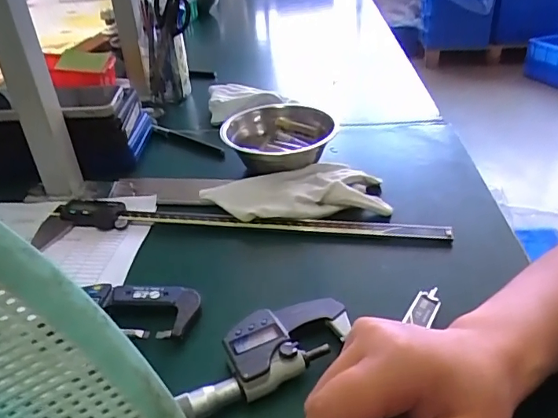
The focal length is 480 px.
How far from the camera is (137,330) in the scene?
0.344 metres

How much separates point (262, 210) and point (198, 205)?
78 millimetres

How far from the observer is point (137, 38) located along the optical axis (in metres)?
0.655

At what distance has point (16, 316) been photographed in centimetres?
21.1

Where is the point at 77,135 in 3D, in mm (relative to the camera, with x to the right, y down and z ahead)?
(-207, -75, 495)

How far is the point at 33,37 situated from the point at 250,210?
24.2 cm

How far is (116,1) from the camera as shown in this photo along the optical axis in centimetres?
64.5

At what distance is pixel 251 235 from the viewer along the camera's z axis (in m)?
0.455

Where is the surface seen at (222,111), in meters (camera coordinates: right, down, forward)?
(-0.075, -0.129, 0.640)

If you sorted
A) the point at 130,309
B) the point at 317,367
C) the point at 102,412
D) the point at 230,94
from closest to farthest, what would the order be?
the point at 102,412
the point at 317,367
the point at 130,309
the point at 230,94

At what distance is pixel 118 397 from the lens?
24.4 centimetres

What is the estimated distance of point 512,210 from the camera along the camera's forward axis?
1012mm

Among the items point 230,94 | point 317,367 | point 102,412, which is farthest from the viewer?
point 230,94

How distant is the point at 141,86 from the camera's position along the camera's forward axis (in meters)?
0.721

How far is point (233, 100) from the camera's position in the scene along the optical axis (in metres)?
0.637

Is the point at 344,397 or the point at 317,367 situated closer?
the point at 344,397

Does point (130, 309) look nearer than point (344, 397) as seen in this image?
No

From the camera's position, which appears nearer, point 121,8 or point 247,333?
point 247,333

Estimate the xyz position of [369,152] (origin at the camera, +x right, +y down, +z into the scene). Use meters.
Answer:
(0.106, -0.066, 0.566)

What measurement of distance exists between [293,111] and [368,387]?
1.344 feet

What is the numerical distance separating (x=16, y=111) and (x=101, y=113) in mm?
75

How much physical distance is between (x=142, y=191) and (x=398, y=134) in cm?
31.5

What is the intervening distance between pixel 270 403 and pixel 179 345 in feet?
0.273
